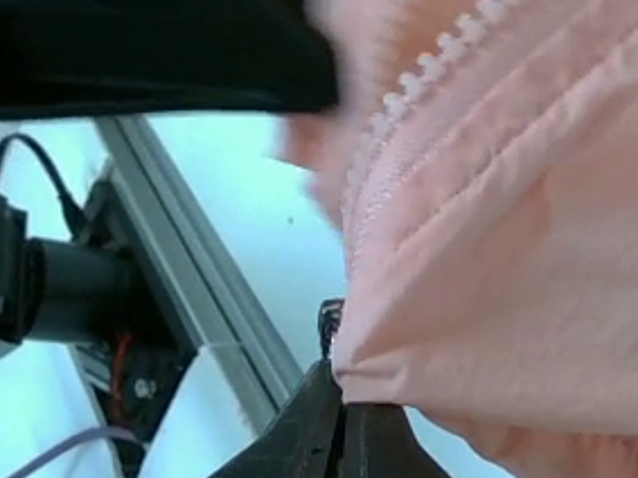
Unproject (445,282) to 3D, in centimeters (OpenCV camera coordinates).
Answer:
(1.7, 0.6, 11.8)

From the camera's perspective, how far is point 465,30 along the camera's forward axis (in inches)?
4.84

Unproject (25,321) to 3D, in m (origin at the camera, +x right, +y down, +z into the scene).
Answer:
(-0.168, 0.048, 0.522)

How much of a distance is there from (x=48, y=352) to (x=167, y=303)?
0.629 feet

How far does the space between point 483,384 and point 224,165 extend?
1.331ft

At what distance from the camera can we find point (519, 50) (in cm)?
11.9

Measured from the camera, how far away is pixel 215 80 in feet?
0.599

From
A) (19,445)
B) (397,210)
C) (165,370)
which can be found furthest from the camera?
(19,445)

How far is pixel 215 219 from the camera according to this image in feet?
1.674

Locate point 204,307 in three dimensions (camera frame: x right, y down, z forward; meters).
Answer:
(-0.064, 0.039, 0.501)

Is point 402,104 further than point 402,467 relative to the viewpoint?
Yes

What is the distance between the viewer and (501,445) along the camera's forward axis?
0.431 feet

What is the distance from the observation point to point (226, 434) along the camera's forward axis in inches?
17.73

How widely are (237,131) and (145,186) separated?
109 mm

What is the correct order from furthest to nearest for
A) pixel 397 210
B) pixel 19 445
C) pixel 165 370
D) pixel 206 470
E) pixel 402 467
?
pixel 19 445 > pixel 165 370 > pixel 206 470 > pixel 397 210 > pixel 402 467

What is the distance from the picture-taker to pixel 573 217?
0.394 ft

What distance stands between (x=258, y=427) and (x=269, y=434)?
332 mm

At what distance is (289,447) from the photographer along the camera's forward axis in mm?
102

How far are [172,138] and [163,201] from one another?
0.042 m

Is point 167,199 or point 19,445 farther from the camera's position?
point 19,445

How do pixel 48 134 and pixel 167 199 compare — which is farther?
pixel 48 134

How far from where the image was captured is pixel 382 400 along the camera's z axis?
0.398ft

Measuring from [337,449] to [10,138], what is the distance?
73.6cm
